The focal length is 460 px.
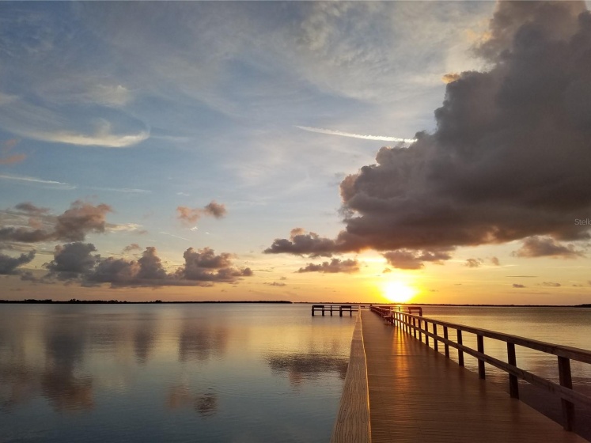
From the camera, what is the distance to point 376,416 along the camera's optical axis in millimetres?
6690

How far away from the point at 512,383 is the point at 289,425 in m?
9.59

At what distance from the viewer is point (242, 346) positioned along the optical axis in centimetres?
3770

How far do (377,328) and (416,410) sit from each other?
19.5 metres

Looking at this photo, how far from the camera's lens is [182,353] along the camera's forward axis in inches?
1282

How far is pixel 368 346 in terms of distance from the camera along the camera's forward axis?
16.7m

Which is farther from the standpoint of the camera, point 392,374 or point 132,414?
point 132,414

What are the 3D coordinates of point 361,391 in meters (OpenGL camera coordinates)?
(0.78, -2.03, -5.46)

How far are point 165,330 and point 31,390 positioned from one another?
37.8 meters

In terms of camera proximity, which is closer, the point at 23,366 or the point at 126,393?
the point at 126,393

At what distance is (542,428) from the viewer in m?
6.04

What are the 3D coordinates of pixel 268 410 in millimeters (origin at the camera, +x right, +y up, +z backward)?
(-1011, -7071, -17119)

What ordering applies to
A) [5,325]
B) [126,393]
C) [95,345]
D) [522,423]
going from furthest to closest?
[5,325], [95,345], [126,393], [522,423]

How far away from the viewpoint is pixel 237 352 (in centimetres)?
3311

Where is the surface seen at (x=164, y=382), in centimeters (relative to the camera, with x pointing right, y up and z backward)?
(-635, -784, -2216)

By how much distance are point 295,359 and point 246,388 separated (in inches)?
365

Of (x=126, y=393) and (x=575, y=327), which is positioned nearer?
(x=126, y=393)

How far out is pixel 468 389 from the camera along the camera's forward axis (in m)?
8.55

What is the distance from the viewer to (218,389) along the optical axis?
809 inches

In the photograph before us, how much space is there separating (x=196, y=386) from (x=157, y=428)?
21.0 ft

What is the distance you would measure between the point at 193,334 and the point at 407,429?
156ft

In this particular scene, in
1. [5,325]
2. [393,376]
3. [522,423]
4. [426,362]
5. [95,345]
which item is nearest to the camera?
[522,423]

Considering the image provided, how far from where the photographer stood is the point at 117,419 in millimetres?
15847
